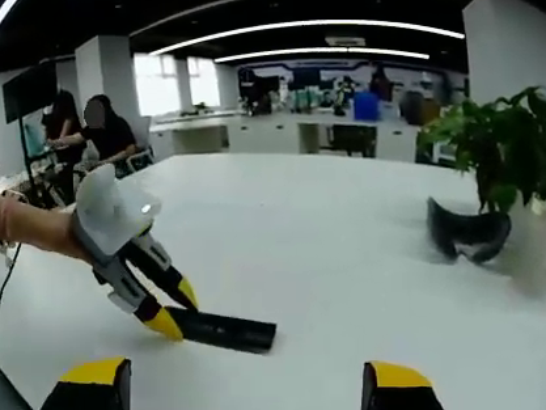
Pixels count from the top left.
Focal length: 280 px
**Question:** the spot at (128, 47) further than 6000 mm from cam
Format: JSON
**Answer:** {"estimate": false}

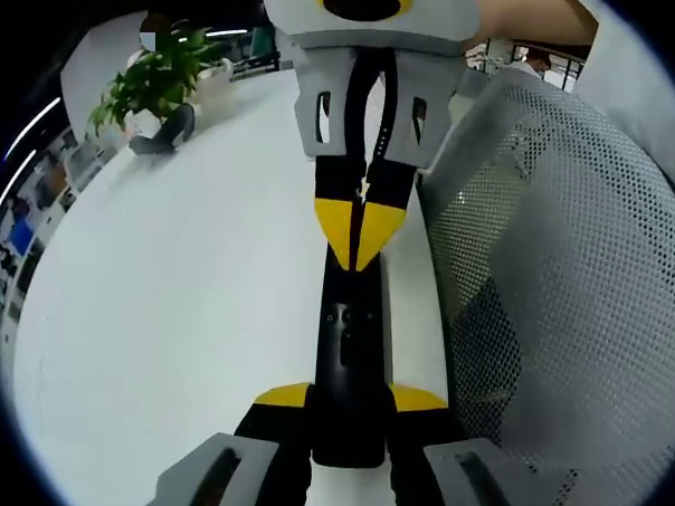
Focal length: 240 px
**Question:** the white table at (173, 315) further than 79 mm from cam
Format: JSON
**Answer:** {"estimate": true}

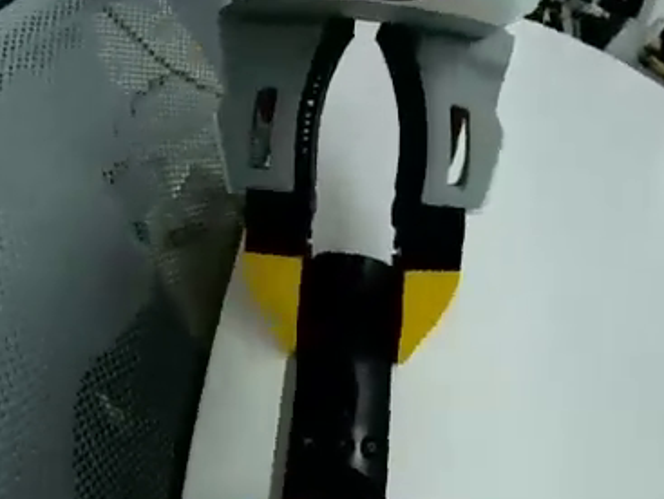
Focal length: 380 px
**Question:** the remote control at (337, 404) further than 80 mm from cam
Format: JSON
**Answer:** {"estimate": true}

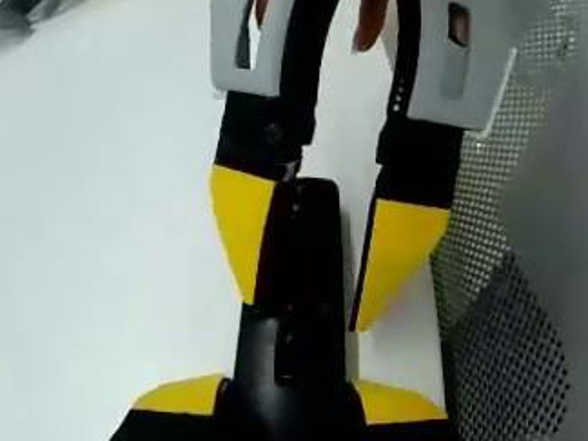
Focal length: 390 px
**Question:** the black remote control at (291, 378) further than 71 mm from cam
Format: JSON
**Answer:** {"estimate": true}

